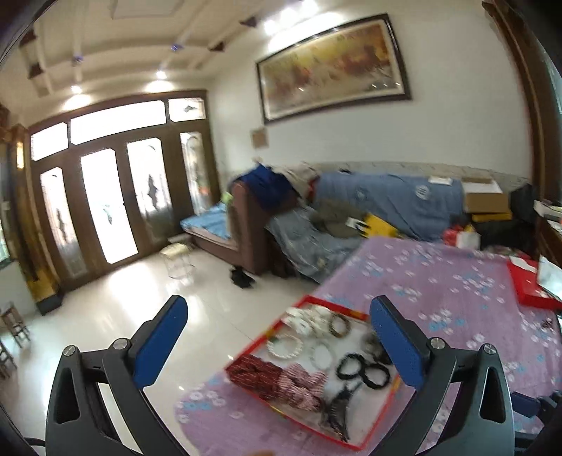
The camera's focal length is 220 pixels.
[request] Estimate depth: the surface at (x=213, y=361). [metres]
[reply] Looks like 1.20 m.
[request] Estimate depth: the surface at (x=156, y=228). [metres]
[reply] Looks like 3.09 m.
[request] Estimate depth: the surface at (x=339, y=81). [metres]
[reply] Looks like 1.77 m.
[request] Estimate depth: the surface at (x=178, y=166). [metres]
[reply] Looks like 3.22 m.
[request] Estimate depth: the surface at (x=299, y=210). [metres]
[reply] Looks like 2.12 m.
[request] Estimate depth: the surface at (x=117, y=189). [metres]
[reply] Looks like 2.50 m.
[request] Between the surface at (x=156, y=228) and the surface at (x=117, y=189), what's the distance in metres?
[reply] 0.92 m or so.
